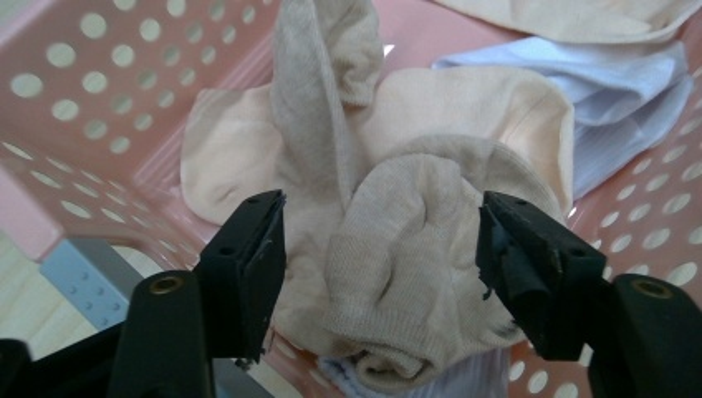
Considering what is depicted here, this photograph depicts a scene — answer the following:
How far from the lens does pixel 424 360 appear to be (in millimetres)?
113

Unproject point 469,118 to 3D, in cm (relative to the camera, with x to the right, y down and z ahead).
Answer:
(5.1, -3.5, 15.5)

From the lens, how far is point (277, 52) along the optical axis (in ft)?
0.471

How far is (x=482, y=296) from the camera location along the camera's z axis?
0.123 meters

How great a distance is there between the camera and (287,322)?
13.4 centimetres

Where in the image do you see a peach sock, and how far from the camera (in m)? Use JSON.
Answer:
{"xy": [497, 108], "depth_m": 0.153}

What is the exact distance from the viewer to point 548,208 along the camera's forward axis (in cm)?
13.6

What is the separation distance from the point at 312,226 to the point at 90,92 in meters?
0.102

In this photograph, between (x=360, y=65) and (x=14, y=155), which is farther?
(x=360, y=65)

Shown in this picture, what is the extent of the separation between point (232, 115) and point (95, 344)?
0.449 feet

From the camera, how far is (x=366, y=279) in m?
0.115

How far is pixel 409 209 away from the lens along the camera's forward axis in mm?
127

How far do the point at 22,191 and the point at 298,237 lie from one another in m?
0.090

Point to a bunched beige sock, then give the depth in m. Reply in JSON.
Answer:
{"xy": [406, 257], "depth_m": 0.124}

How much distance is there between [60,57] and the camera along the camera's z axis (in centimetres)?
12.4

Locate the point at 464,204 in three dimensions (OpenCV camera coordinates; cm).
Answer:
(4.2, 0.2, 13.4)

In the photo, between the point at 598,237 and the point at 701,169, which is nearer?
the point at 701,169

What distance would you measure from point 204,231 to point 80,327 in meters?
0.072
